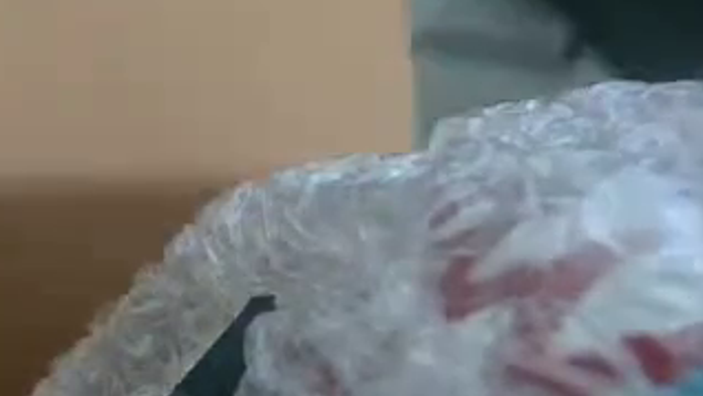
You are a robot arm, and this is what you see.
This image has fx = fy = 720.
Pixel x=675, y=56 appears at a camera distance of 219.8 centimeters.
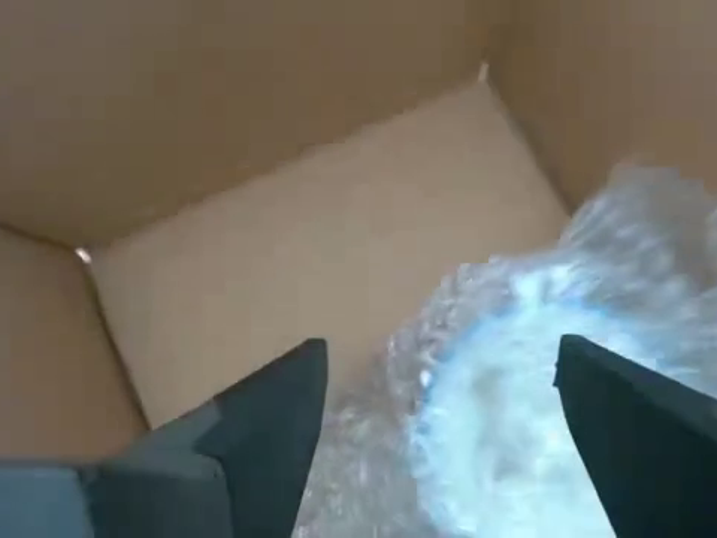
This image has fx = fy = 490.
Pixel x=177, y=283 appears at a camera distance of 28.9 centimeters.
